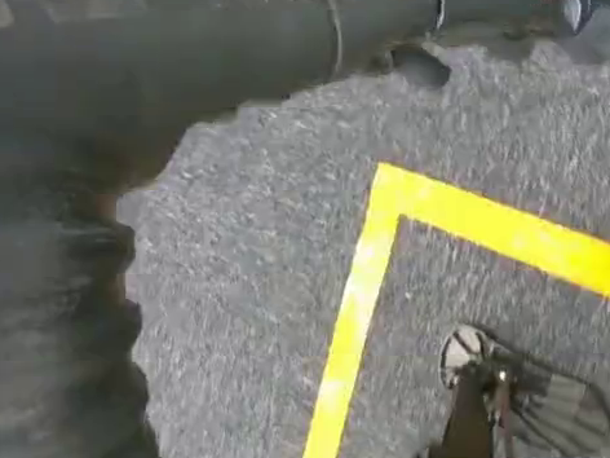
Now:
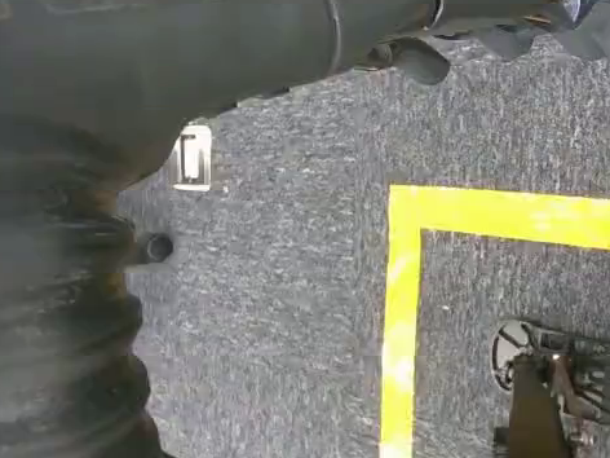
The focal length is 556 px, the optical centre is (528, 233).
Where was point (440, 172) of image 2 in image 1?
[431, 163]
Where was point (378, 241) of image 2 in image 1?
[354, 213]
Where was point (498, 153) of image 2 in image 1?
[492, 160]
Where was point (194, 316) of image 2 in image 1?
[155, 235]
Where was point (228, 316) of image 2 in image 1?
[189, 245]
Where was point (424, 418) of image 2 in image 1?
[363, 393]
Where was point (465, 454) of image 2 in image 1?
[396, 436]
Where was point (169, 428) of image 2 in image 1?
hidden
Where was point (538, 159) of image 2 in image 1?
[529, 178]
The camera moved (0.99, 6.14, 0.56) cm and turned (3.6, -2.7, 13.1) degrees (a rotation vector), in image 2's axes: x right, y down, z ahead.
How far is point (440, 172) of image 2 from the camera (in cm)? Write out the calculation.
Same point in image 1: (431, 163)
Lens distortion: small
With the camera's turn undone = (431, 163) rotated by (-3.6, 2.7, -13.1) degrees = (449, 219)
Shift in y = 219 − 172 = 47 px
Pixels from centre = 219 − 233 = -14 px
Depth = (focal length × move down − pixels from centre × move ahead) ÷ shift = (556 × 6.14 − (-14) × 0.56) ÷ 47 = (3413.84 − (-7.84)) ÷ 47 = 3421.68 ÷ 47 = 72.8 cm
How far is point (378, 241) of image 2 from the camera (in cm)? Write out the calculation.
Same point in image 1: (354, 213)
Lens distortion: small
With the camera's turn undone = (354, 213) rotated by (-3.6, 2.7, -13.1) degrees = (386, 284)
Shift in y = 284 − 241 = 43 px
Pixels from centre = 284 − 233 = 51 px
Depth = (focal length × move down − pixels from centre × move ahead) ÷ shift = (556 × 6.14 − 51 × 0.56) ÷ 43 = (3413.84 − 28.56) ÷ 43 = 3385.28 ÷ 43 = 78.7 cm
